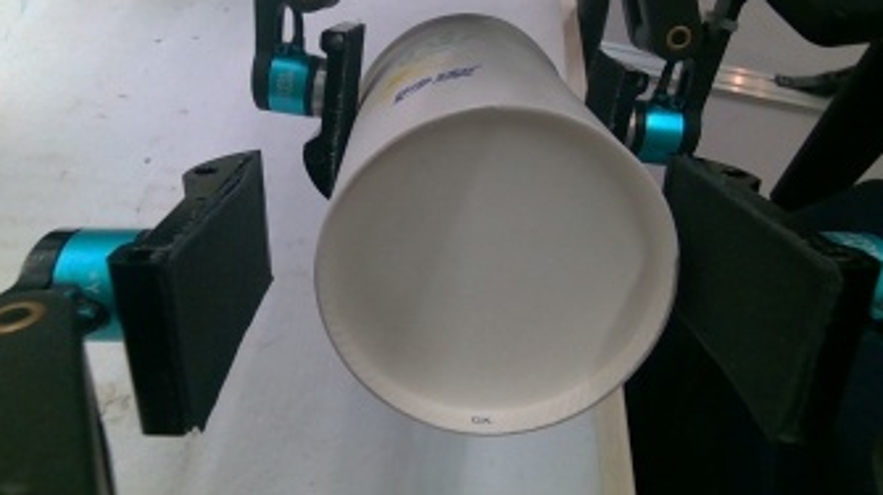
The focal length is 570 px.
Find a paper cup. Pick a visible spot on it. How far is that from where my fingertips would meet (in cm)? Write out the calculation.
Where the fingertips would meet: pixel (460, 219), depth ~ 11.4 cm
Paper cup: pixel (494, 267), depth ~ 7.8 cm
Ahead = object depth - fingertip depth = 7.8 - 11.4 = -3.6 cm
Right of the fingertips ~ 0.2 cm
Down from the fingertips ~ 0.4 cm
Distance = sqrt(ahead**2 + right**2 + down**2) = sqrt((-3.6)**2 + 0.2**2 + 0.4**2) = 3.6 cm
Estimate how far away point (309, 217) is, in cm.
25.0
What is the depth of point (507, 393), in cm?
8.4
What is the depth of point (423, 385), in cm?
8.3
